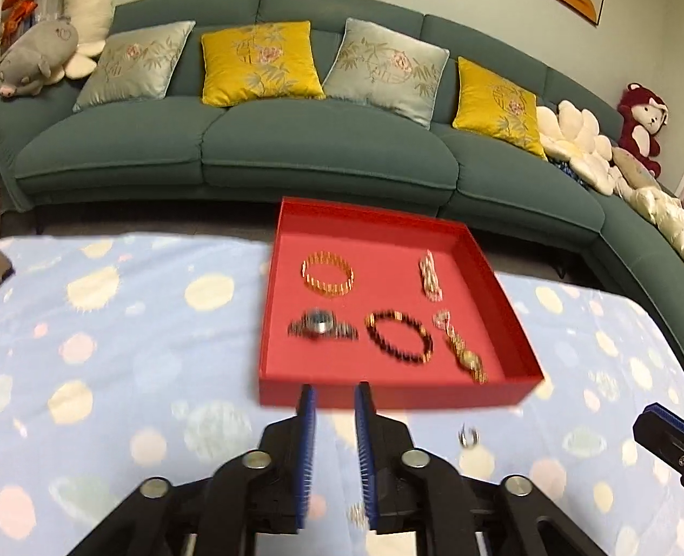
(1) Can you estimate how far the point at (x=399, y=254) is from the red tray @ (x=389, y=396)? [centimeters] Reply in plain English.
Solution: The distance from the red tray @ (x=389, y=396) to the point at (x=399, y=254) is 22.8 centimeters.
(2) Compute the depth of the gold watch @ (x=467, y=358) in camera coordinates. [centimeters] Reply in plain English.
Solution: From the viewpoint of this photo, the gold watch @ (x=467, y=358) is 30.2 centimeters away.
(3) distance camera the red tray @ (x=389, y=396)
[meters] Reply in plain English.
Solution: The red tray @ (x=389, y=396) is at a depth of 0.235 meters.
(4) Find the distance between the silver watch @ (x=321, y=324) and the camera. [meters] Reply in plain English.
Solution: The silver watch @ (x=321, y=324) is at a depth of 0.290 meters.
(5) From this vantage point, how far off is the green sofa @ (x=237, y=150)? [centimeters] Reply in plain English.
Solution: Looking through the camera, the green sofa @ (x=237, y=150) is about 78.4 centimeters away.
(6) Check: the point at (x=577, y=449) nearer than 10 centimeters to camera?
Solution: no
